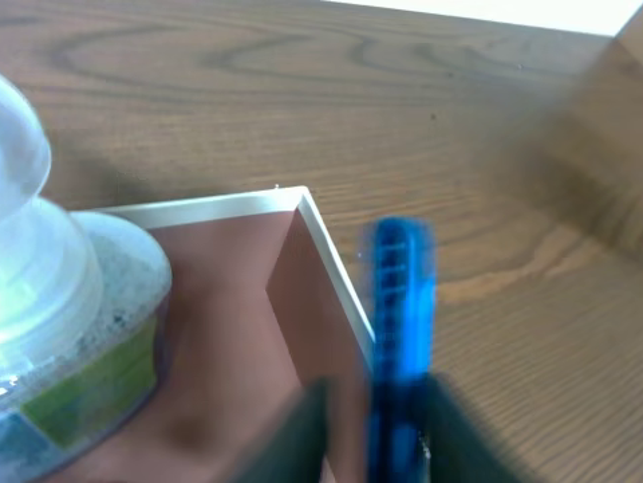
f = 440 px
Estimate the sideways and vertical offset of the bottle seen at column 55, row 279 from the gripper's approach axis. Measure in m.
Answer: 0.066 m left; 0.025 m up
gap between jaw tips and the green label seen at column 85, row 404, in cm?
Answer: around 9.4 cm
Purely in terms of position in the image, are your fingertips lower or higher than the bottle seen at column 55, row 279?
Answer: lower
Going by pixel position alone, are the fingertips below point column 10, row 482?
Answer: no
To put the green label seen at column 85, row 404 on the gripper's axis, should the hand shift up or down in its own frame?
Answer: down
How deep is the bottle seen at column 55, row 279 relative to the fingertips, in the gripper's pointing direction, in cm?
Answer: around 0.8 cm
